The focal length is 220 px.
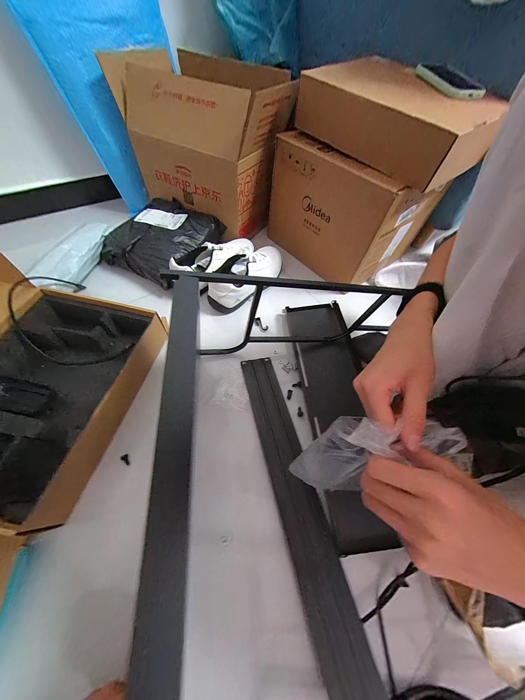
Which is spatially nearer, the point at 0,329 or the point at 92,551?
the point at 92,551

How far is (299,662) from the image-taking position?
0.906ft

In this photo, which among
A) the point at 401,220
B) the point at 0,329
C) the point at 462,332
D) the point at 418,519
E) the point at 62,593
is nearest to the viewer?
the point at 418,519

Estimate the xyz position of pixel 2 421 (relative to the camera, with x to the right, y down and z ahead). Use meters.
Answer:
(-0.408, 0.113, 0.346)

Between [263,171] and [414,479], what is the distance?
75.5cm

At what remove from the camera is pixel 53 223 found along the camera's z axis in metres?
0.74

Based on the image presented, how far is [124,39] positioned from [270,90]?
0.42 metres

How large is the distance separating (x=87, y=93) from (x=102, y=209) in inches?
11.68

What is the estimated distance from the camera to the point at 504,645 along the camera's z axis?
305 mm

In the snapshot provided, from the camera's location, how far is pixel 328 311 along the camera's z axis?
1.855 ft

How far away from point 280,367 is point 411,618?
1.684 feet

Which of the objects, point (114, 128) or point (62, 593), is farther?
point (114, 128)

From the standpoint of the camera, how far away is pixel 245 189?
1.917 ft

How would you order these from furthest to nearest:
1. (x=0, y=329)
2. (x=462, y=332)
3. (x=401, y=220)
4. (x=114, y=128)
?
1. (x=114, y=128)
2. (x=401, y=220)
3. (x=0, y=329)
4. (x=462, y=332)

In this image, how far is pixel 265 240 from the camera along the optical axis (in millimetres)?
702

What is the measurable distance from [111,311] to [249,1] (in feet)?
2.97

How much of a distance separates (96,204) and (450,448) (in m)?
1.11

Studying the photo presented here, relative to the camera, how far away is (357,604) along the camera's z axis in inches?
11.77

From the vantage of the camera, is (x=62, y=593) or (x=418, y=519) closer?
(x=418, y=519)

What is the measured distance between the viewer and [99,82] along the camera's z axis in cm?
52.2

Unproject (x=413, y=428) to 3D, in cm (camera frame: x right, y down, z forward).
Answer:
(14.7, 7.7, 21.5)

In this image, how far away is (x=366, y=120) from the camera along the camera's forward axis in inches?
24.29

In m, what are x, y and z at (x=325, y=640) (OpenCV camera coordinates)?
(0.083, 0.382, 0.290)
